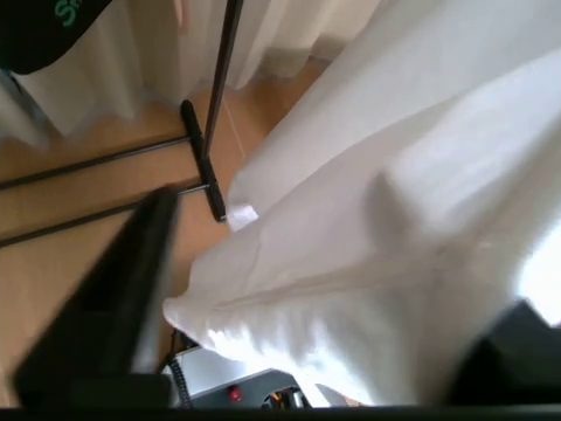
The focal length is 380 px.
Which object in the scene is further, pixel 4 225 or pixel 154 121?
pixel 154 121

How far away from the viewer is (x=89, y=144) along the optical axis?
112.8 centimetres

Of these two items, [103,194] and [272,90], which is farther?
[272,90]

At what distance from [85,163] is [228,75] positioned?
0.512 metres

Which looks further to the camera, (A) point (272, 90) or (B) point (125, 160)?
(A) point (272, 90)

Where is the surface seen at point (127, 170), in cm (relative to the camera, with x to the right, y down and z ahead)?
(-47.2, -12.5, 114.5)

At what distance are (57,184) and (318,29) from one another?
2.854 feet

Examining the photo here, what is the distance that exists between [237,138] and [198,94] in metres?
0.197

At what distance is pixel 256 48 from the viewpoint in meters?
1.058

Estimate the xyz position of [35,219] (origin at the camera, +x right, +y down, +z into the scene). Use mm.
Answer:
(-709, 25, 1049)

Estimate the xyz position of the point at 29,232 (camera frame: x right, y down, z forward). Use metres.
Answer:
(-0.718, 0.061, 1.036)

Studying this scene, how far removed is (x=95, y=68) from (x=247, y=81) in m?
0.504

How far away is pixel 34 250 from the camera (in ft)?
3.391

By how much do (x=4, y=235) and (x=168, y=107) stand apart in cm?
61.7

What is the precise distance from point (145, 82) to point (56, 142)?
1.064 ft

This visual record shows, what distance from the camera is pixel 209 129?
3.079 ft

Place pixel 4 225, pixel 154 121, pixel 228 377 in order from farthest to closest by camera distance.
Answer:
pixel 154 121
pixel 4 225
pixel 228 377

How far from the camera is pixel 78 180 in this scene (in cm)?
110.1

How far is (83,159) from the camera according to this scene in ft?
3.658

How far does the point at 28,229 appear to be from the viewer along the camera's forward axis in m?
1.039

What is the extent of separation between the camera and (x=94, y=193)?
43.54 inches

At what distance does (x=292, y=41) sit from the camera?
1.124 metres

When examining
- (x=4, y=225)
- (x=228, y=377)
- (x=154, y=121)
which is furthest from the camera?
(x=154, y=121)
